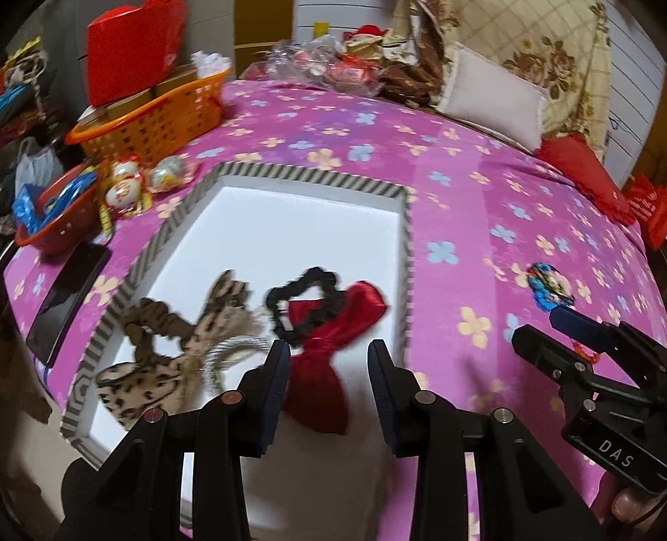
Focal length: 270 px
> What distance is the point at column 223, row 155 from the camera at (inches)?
14.2 inches.
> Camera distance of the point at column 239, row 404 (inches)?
2.8 inches.
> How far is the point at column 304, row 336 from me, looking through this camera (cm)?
17.7 centimeters.
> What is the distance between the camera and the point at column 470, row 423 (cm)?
6.1 centimeters.
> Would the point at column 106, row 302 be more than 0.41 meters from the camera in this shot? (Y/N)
N.
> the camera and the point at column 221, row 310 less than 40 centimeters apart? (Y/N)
Y.
